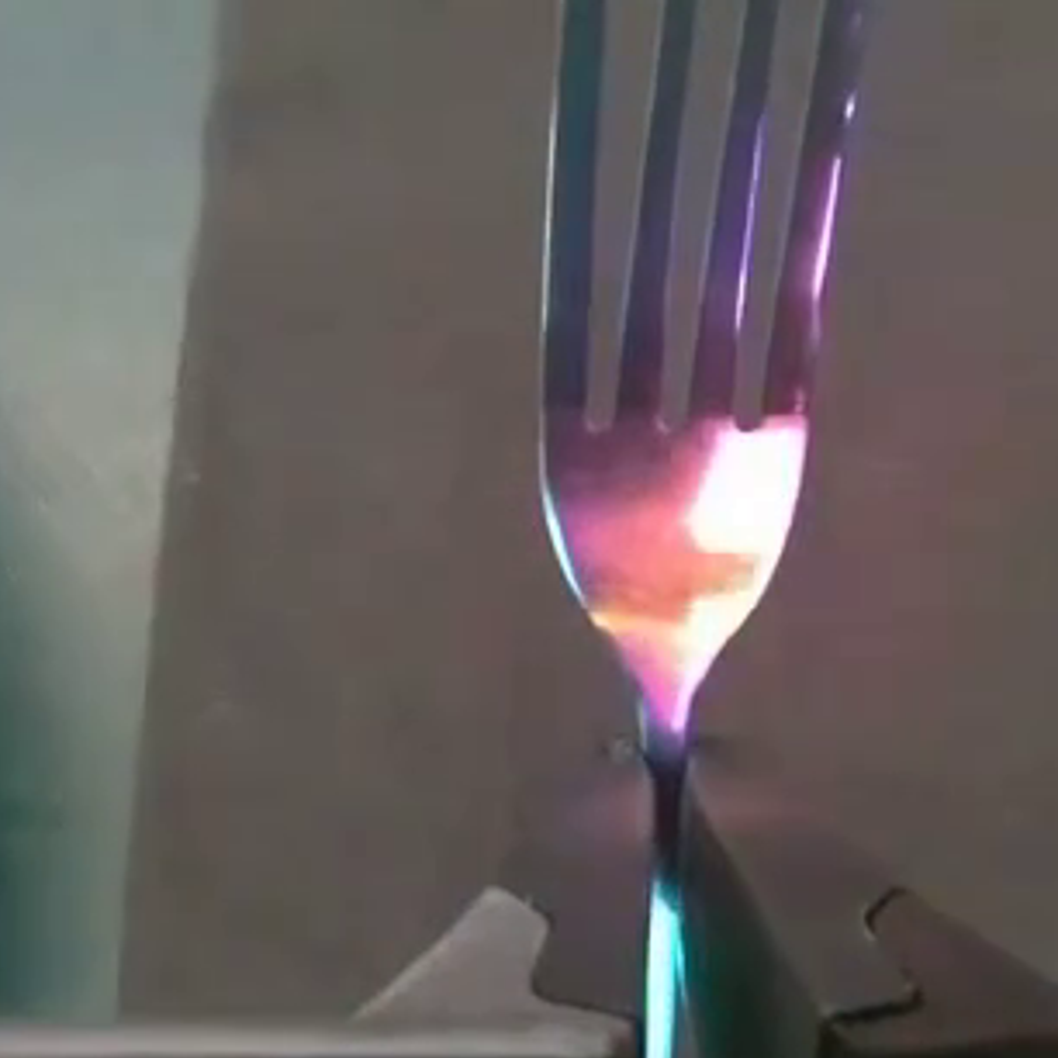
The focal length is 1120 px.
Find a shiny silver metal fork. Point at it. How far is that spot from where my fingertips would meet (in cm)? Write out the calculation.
Where the fingertips would meet: at (667, 811), depth ≈ 10.9 cm
Shiny silver metal fork: at (710, 84), depth ≈ 9.9 cm
Ahead = object depth - fingertip depth = 9.9 - 10.9 = -1.0 cm
Right of the fingertips ≈ 0.3 cm
Down from the fingertips ≈ -6.6 cm
Straight-line distance = √(ahead² + right² + down²) = √((-1.0)² + 0.3² + (-6.6)²) = 6.7 cm
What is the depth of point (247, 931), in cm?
13.3
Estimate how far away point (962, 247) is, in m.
0.119
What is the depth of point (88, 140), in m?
0.135
